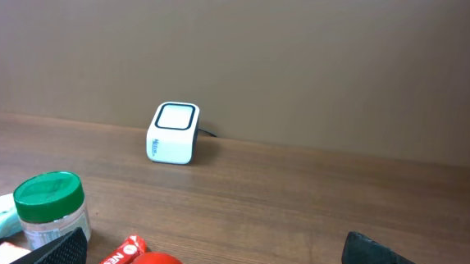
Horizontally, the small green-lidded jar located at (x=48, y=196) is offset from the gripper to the left.
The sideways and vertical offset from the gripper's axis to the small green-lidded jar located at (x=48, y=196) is 17.5 cm to the left and 9.1 cm down.
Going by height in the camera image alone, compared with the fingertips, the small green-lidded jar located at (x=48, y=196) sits higher.
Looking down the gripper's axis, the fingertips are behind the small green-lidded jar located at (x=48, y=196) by 15.8 cm.
